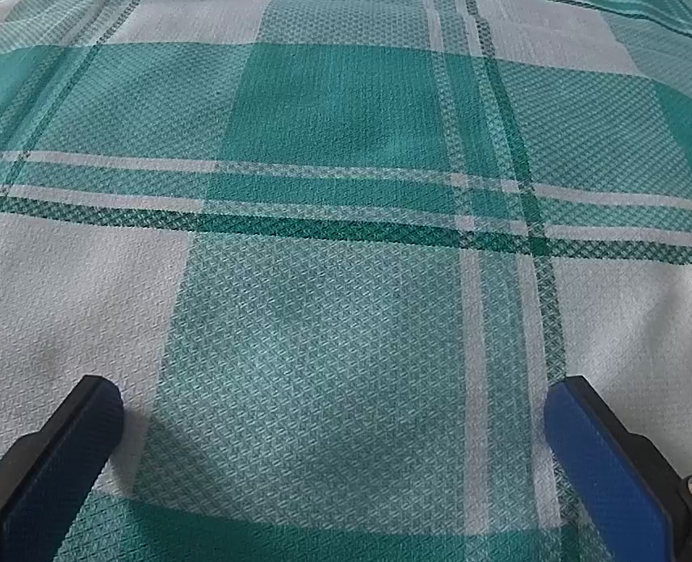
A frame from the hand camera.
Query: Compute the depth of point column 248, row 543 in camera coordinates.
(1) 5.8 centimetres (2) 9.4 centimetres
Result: 2
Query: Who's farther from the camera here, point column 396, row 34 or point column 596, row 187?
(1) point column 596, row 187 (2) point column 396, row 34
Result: 2
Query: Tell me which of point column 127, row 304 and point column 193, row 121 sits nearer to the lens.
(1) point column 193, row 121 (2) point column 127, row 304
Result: 2
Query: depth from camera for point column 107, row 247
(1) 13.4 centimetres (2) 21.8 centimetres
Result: 1
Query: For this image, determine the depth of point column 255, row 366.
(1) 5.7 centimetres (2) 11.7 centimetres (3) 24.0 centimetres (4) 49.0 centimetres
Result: 2
